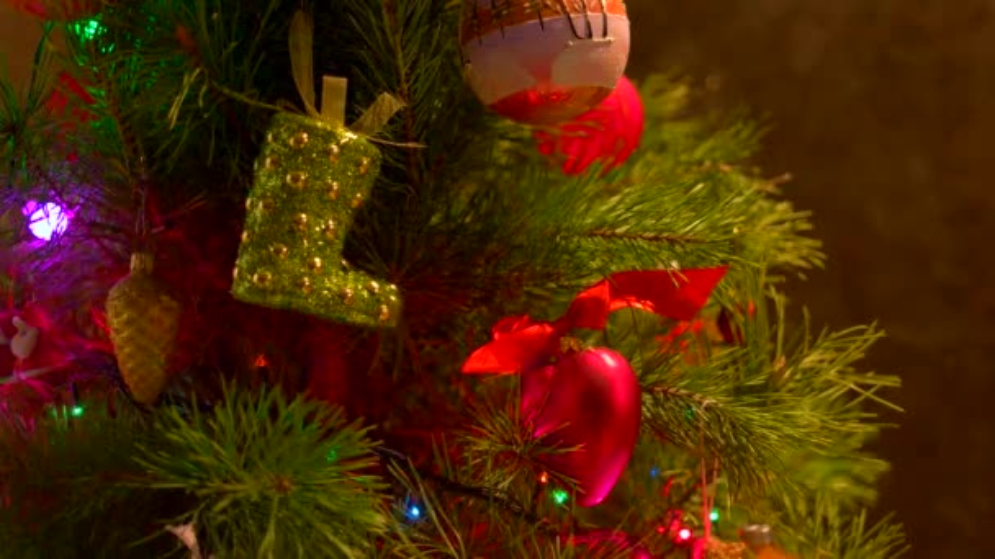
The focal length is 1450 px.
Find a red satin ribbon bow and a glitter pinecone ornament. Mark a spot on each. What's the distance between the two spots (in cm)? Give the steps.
Red satin ribbon bow: at (594, 316), depth ~ 64.6 cm
Glitter pinecone ornament: at (143, 329), depth ~ 60.2 cm
Difference in the image plane ~ 19.0 cm
Depth difference = 64.6 - 60.2 = 4.4 cm
Straight-line distance = sqrt(difference in the image plane**2 + depth difference**2) = sqrt(19.0**2 + 4.4**2) = 19.5 cm
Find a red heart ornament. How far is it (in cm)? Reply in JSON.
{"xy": [586, 417], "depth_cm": 61.0}
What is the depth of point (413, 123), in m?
0.63
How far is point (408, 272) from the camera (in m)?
0.66
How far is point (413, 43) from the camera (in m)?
0.61
